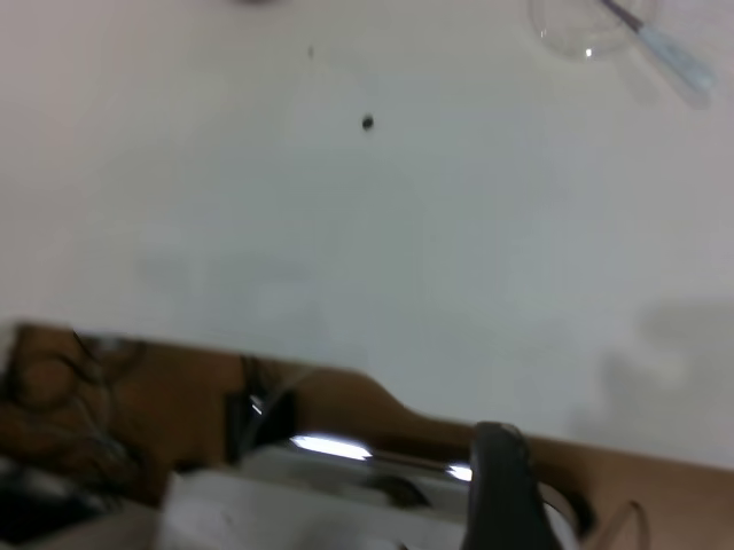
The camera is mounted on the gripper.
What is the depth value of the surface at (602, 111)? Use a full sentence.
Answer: The z-distance from the camera to the surface at (602, 111) is 18.5 inches.
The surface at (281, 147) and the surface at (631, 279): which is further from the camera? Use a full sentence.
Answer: Of the surface at (281, 147) and the surface at (631, 279), the more distant from the viewpoint is the surface at (281, 147).
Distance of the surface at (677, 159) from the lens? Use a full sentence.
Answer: The z-distance from the camera to the surface at (677, 159) is 17.9 inches.
